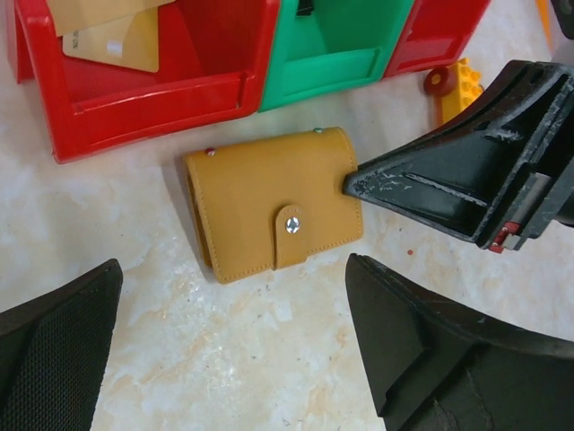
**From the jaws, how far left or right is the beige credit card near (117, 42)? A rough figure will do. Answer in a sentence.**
I need to move sideways to line up with the beige credit card near (117, 42), and the move is 7cm to the left.

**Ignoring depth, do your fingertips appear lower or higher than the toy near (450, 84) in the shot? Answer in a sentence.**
In the shot, the fingertips appear lower than the toy near (450, 84).

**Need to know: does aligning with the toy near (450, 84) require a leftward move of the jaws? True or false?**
False.

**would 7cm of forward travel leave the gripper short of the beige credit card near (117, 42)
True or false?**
True.

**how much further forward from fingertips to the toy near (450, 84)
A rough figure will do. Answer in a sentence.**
Along the tool axis, the toy near (450, 84) sits beyond the tool tip by 25cm.

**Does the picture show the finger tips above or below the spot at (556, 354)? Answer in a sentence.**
The finger tips appear above the spot at (556, 354) in the picture.

